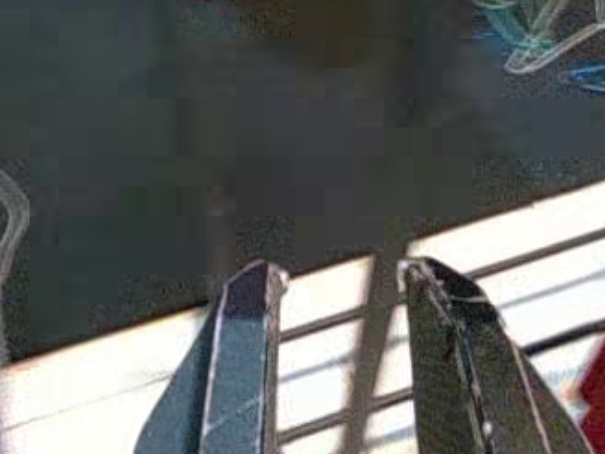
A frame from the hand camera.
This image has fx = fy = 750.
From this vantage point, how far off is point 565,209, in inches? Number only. 42.4
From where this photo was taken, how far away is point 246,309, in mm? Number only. 90
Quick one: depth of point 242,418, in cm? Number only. 7.7
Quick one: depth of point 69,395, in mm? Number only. 899
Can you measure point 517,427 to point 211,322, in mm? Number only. 35
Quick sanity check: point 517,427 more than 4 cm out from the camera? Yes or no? yes
